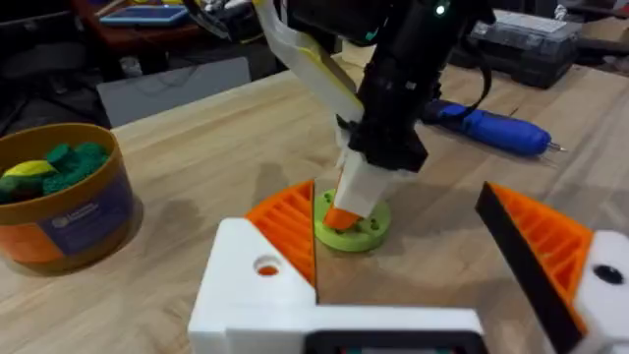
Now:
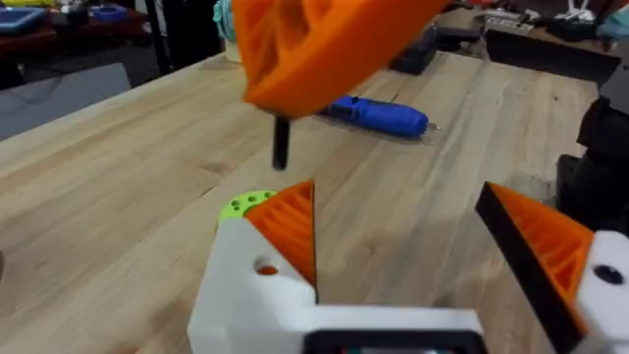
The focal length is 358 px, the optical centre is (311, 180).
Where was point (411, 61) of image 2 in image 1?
[538, 73]
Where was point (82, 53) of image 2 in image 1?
[215, 46]
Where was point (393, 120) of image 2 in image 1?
[509, 135]
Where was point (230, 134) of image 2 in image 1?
[336, 131]
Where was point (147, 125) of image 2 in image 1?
[264, 115]
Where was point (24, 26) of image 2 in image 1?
[175, 20]
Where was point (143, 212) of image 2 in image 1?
[253, 192]
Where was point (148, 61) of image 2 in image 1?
[267, 57]
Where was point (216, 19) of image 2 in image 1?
hidden
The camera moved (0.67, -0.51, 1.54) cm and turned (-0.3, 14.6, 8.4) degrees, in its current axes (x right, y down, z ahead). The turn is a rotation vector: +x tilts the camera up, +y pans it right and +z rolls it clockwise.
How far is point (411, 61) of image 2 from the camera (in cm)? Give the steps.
Same point in image 1: (538, 73)
Lens distortion: small
With the camera's turn undone = (538, 73) rotated by (0.3, -14.6, -8.4) degrees = (411, 60)
Parallax in y = 60 - 61 = -1 px, too small to triangulate
Depth ≈ 76.1 cm
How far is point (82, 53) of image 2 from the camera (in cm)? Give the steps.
Same point in image 1: (215, 46)
Lens distortion: small
With the camera's turn undone = (215, 46) rotated by (0.3, -14.6, -8.4) degrees = (85, 52)
Parallax in x = 85 - 82 = 3 px, too small to triangulate
Depth ≈ 141.9 cm
